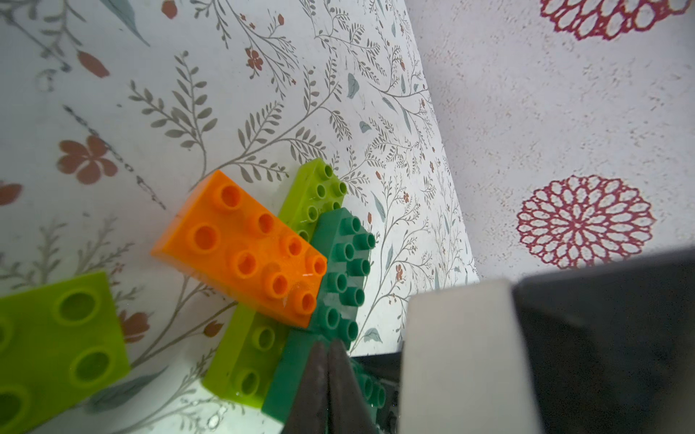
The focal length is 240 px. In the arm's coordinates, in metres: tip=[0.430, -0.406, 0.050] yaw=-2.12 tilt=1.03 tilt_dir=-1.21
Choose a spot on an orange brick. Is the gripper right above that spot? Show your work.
Orange brick: at (252, 263)
Where the gripper would land: (265, 336)
Gap right in the picture ~ -0.029 m
Gap up in the picture ~ 0.032 m
Picture right, in the arm's axes = (cos(yaw), sin(yaw)) = (cos(-2.12), sin(-2.12)) = (-0.522, -0.853)
Picture up, in the arm's axes = (-sin(yaw), cos(yaw)) = (0.853, -0.522)
Move = gap right * picture right + gap up * picture up = -0.029 * (-0.522, -0.853) + 0.032 * (0.853, -0.522) = (0.042, 0.008) m
Goal = tip + move = (0.430, -0.406) + (0.042, 0.008) = (0.472, -0.398) m
Distance to move = sqrt(0.042**2 + 0.008**2) = 0.043 m
Lined up (within 0.02 m)? 0.043 >= 0.02, so no
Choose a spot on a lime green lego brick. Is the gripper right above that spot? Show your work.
Lime green lego brick: at (61, 311)
Where the gripper would land: (265, 336)
Gap right in the picture ~ -0.077 m
Gap up in the picture ~ 0.016 m
Picture right, in the arm's axes = (cos(yaw), sin(yaw)) = (cos(-2.12), sin(-2.12)) = (-0.522, -0.853)
Picture up, in the arm's axes = (-sin(yaw), cos(yaw)) = (0.853, -0.522)
Move = gap right * picture right + gap up * picture up = -0.077 * (-0.522, -0.853) + 0.016 * (0.853, -0.522) = (0.054, 0.057) m
Goal = tip + move = (0.430, -0.406) + (0.054, 0.057) = (0.484, -0.349) m
Distance to move = sqrt(0.054**2 + 0.057**2) = 0.079 m
Lined up (within 0.02 m)? 0.079 >= 0.02, so no
